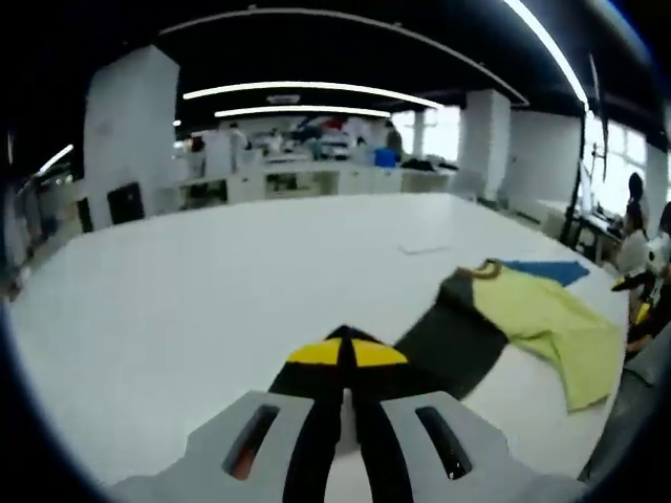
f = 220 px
Query: Estimate, in the real 3D scene, the distance from the spot at column 284, row 256 to the white worktop at column 209, row 284. A rough figure will do. Use a full sentence.
Result: Measured point to point, the spot at column 284, row 256 and the white worktop at column 209, row 284 are 0.2 meters apart.
Query: Need depth of the white worktop at column 209, row 284 from the camera. A rough figure will do. Use a full sentence.
Result: The camera sees the white worktop at column 209, row 284 at a depth of 0.4 meters.
Query: Which of the spot at column 272, row 109 and the spot at column 284, row 256 is at the greater distance from the camera? Use a full sentence.
Result: Comparing the spot at column 284, row 256 and the spot at column 272, row 109, the more distant object is the spot at column 272, row 109.
